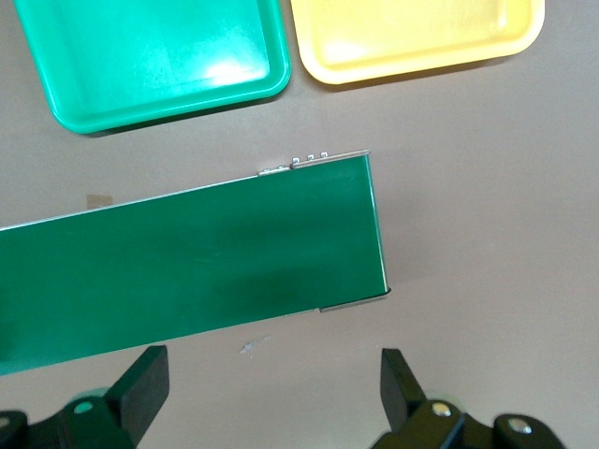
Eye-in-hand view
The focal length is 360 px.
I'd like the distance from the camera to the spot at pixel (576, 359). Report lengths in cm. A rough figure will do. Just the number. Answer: 51
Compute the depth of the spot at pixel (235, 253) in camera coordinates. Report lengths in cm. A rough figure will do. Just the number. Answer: 37
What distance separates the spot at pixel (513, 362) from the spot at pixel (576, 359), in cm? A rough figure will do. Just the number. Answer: 9
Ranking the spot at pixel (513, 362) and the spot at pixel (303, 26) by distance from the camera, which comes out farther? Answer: spot at pixel (513, 362)
